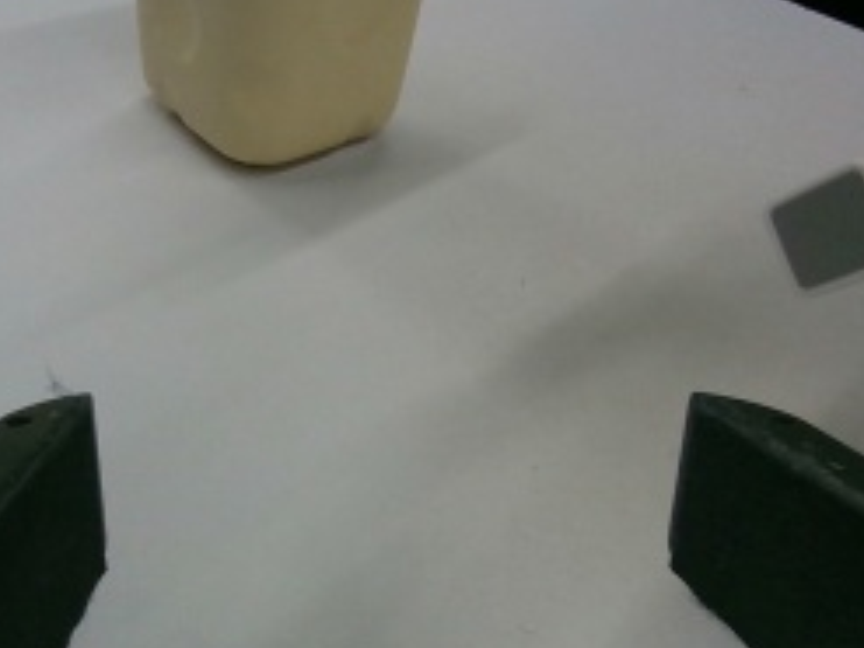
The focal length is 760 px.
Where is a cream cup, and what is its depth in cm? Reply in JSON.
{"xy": [281, 47], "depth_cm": 24.1}
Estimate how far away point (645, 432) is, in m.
0.22
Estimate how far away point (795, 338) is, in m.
0.26
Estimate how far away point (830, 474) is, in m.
0.08
